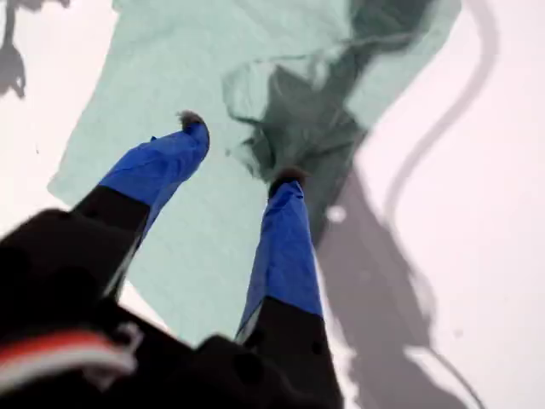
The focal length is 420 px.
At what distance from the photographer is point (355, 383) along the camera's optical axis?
33.1cm

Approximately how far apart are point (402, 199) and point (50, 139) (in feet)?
1.092

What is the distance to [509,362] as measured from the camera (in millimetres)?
279

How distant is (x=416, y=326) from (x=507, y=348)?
0.056 metres

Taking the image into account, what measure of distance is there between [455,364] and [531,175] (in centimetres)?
13.8

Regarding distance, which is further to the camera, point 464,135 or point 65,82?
point 65,82

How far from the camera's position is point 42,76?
0.394 metres

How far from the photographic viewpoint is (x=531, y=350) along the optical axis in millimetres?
271

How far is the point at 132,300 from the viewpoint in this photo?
397 mm

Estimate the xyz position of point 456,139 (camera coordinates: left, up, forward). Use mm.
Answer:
(-117, 41, 262)

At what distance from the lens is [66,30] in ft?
1.196

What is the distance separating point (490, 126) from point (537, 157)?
3.2cm

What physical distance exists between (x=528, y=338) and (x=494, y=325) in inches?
0.82

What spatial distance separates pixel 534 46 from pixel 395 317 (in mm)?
192

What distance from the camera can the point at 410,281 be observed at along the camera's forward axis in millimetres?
293

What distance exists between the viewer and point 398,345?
30.8 centimetres

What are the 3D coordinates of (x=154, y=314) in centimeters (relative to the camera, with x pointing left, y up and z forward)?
(10.7, -10.2, 38.9)

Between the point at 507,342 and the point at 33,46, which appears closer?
the point at 507,342

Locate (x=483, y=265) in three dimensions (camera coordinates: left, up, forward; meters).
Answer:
(-0.137, -0.039, 0.271)

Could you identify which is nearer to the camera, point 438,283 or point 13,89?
point 438,283

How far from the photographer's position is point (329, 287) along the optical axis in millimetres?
319
